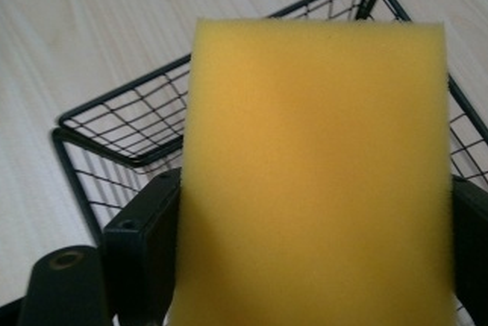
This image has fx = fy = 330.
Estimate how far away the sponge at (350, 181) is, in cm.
8.4
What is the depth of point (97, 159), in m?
0.196
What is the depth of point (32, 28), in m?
0.213
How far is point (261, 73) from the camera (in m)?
0.085
